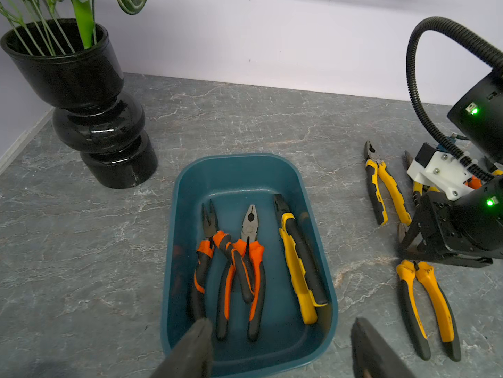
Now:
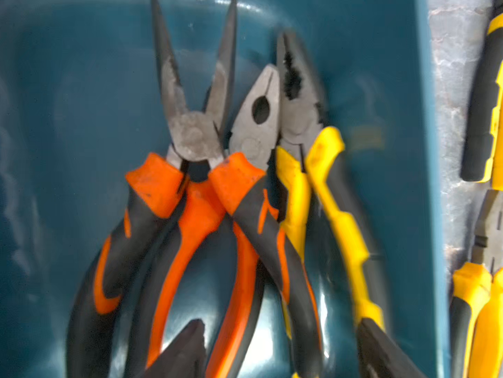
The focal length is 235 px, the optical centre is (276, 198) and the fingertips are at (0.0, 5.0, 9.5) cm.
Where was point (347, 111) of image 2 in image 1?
[296, 208]
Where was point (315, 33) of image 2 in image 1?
[283, 191]
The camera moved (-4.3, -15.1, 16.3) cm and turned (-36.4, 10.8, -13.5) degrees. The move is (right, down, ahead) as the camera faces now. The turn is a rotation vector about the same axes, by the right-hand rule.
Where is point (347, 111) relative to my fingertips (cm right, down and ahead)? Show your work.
Same point in image 1: (296, 208)
Lens distortion: small
Without the rotation = (296, 208) rotated by (36.4, -10.8, 13.5) degrees = (267, 41)
Disparity in x = 267 - 347 = -80 px
Pixels from centre = 267 - 276 = -9 px
Depth = (focal length × move right - pixels from centre × move ahead) / disparity = (235 × (-4.3) - (-9) × 16.3) / (-80) = (-1010.5 - (-146.7)) / (-80) = -863.8 / (-80) = 10.8 cm
Right of the camera ≈ 3.2 cm
Down from the camera ≈ -3.7 cm
Offset = (right, down, depth) - fingertips = (3.2, -3.7, 10.8) - (0.0, 5.0, 9.5) = (3.2, -8.7, 1.3) cm
Would the fingertips close on that exact spot? no
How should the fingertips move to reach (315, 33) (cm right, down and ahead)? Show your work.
Same point in image 1: (283, 191)
Lens distortion: small
Without the rotation = (283, 191) rotated by (36.4, -10.8, 13.5) degrees = (256, 10)
Disparity in x = 256 - 315 = -59 px
Pixels from centre = 256 - 276 = -20 px
Depth = (focal length × move right - pixels from centre × move ahead) / disparity = (235 × (-4.3) - (-20) × 16.3) / (-59) = (-1010.5 - (-326)) / (-59) = -684.5 / (-59) = 11.6 cm
Right of the camera ≈ 1.9 cm
Down from the camera ≈ -7.6 cm
Offset = (right, down, depth) - fingertips = (1.9, -7.6, 11.6) - (0.0, 5.0, 9.5) = (1.9, -12.6, 2.1) cm
Would the fingertips close on that exact spot? no
